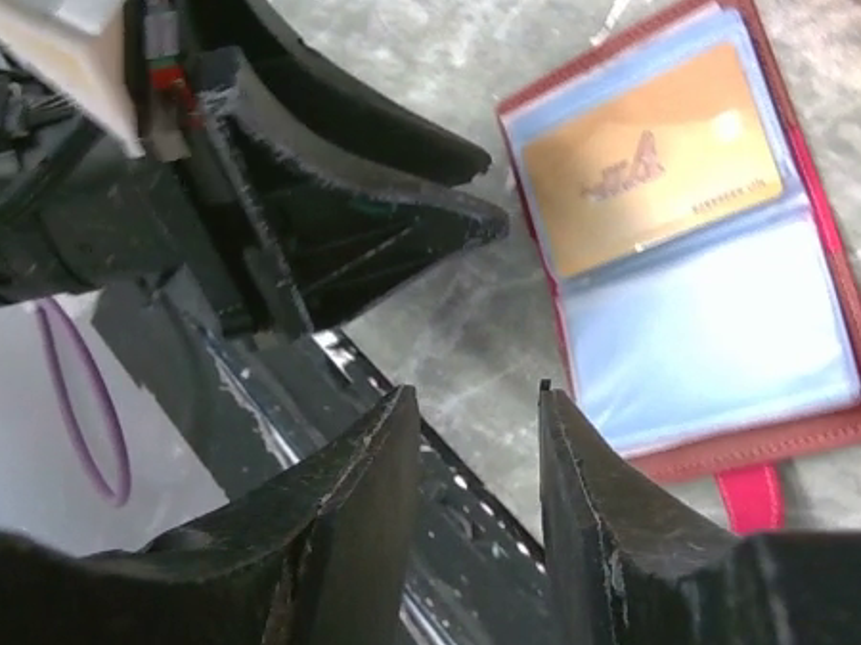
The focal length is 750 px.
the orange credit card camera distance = 260 mm
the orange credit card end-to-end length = 84 mm
